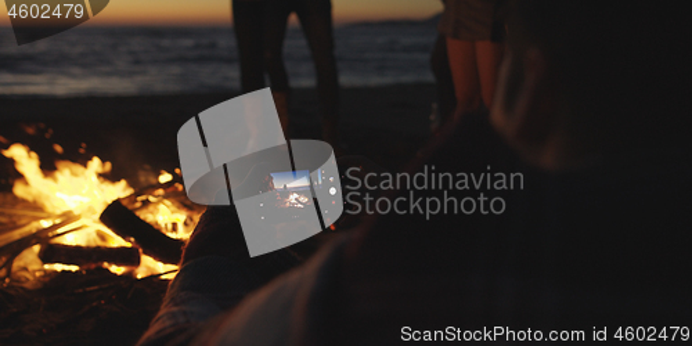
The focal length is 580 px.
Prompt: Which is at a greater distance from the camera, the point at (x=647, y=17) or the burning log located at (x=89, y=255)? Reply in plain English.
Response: The burning log located at (x=89, y=255) is further away.

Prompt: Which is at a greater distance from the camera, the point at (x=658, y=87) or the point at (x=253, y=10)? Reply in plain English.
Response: The point at (x=253, y=10) is further away.

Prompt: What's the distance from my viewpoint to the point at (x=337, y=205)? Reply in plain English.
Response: Looks like 7.4 ft.

